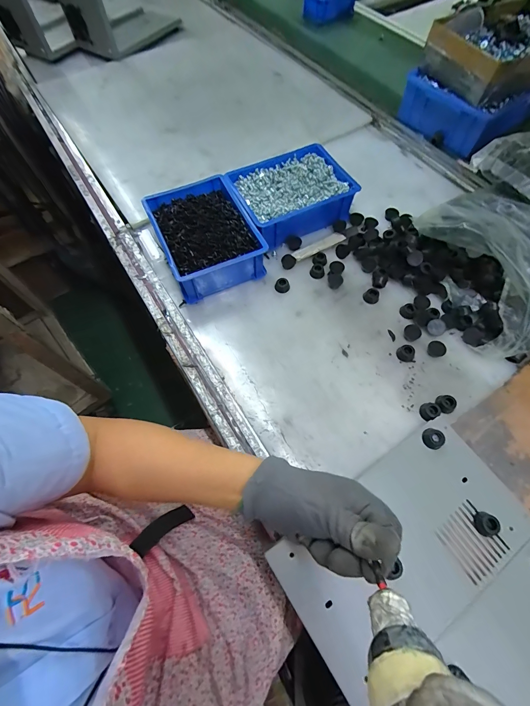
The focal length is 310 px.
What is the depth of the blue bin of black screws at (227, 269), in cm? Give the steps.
Edges: (186, 185), (231, 288)
True span ≈ 19.2 cm
Apparent span = √((231 - 186)² + (288 - 185)²) = 112 px
Distance = focal length × true span / apparent span = 310 × 19.2 / 112 = 53.1 cm
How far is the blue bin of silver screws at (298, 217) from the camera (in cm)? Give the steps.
Edges: (254, 225), (356, 181)
True span ≈ 20.2 cm
Apparent span = √((356 - 254)² + (225 - 181)²) = 111 px
Distance = focal length × true span / apparent span = 310 × 20.2 / 111 = 56.4 cm
